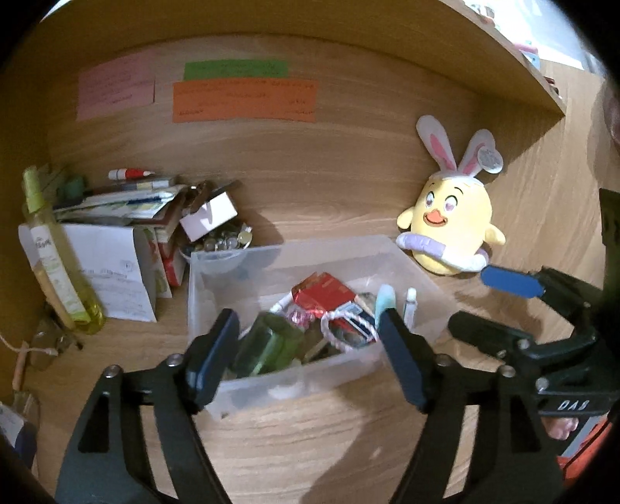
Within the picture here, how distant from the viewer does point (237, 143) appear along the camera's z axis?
305mm

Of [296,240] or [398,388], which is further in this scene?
[296,240]

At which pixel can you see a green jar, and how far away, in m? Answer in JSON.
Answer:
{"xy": [269, 343], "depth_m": 0.160}

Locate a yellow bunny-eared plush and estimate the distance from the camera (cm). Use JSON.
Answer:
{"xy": [450, 229], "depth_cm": 32.0}

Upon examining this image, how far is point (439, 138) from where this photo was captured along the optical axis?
33.3 cm

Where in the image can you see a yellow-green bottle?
(54,264)

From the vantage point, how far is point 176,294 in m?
0.29

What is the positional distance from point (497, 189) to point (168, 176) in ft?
1.81

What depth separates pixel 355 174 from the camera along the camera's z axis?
0.38m

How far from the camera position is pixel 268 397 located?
0.563 ft

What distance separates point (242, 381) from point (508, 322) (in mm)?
413

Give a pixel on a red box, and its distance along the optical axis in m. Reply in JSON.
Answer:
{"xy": [323, 297], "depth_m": 0.272}

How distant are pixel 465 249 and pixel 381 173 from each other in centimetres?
19.1

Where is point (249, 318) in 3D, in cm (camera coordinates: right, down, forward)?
(-7.4, 8.1, 27.6)

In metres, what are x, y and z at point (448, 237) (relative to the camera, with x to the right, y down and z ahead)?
(0.212, -0.022, 0.322)

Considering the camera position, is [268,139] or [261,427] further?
[268,139]

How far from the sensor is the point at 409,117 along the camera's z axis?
1.104ft

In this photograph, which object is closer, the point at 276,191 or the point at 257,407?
the point at 257,407

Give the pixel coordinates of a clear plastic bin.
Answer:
(217, 271)

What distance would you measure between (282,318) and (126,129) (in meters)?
0.34

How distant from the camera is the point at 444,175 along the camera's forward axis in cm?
34.0

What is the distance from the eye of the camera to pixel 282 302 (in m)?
0.28
